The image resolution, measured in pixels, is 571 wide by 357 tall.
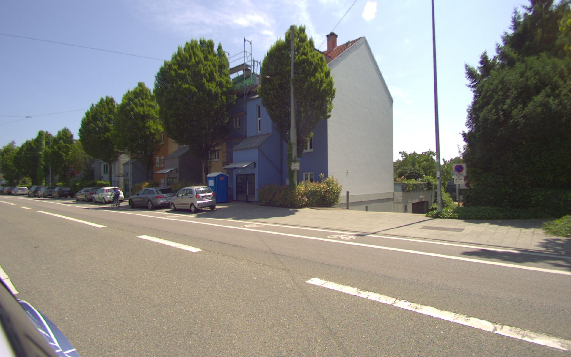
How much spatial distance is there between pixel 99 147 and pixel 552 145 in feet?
140

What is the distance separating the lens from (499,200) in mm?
12628

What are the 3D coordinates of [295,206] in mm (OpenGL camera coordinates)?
(846, -1603, -17222)

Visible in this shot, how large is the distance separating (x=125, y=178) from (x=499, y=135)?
38348 millimetres

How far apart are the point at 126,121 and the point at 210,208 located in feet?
61.8

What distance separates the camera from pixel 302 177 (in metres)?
21.8

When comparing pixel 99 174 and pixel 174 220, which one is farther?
pixel 99 174

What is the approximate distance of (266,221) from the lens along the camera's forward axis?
13.4 m

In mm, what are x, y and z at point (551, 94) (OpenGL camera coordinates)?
(10565, 3138, -11580)

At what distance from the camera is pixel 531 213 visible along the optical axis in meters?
11.3

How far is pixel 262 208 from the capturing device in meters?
18.0

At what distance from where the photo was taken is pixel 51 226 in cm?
1099

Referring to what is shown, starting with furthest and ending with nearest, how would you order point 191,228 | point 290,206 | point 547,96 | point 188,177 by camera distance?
point 188,177
point 290,206
point 547,96
point 191,228

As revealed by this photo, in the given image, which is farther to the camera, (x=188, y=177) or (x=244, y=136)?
(x=188, y=177)

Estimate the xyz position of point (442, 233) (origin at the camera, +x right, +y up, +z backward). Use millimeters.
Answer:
(5012, -1673, -9180)

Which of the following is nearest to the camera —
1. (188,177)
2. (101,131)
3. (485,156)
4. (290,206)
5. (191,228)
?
(191,228)

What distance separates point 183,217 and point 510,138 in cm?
1521

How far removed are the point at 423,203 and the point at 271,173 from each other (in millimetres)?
29729

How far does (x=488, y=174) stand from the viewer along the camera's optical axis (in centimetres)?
1292

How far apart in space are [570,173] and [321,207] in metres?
11.4

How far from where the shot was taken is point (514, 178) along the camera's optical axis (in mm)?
12327

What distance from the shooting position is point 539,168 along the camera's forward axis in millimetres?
11670

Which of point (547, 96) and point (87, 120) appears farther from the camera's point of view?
point (87, 120)
